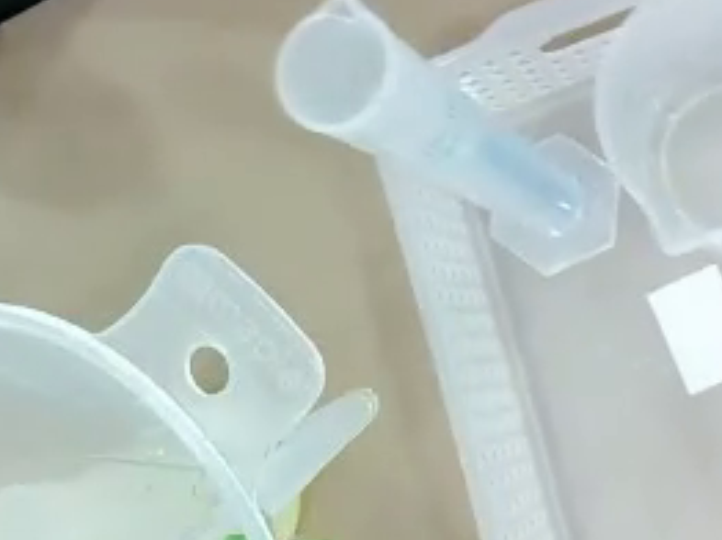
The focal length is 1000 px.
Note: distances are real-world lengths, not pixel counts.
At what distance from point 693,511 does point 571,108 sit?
0.198 meters

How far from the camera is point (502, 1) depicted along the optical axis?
492 mm

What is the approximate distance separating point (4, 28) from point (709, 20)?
0.449 meters

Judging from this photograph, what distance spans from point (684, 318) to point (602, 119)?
133 mm

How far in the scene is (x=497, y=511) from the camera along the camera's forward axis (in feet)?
1.355

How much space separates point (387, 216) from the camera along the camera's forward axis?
511mm

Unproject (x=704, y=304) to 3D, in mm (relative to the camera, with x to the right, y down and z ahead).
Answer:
(158, 15, 445)

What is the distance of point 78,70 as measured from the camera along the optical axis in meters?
0.597

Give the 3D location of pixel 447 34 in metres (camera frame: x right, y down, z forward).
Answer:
(0.045, -0.120, 0.503)

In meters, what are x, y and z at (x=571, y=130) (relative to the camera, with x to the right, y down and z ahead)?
(0.102, -0.067, 0.476)

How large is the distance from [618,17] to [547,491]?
0.224 metres

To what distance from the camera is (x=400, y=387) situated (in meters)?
0.502

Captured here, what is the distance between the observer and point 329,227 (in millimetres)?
523

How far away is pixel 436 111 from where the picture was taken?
10.87 inches

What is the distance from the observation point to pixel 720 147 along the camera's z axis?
446 millimetres

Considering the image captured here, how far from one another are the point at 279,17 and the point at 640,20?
0.236 m

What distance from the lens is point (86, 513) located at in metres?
0.200
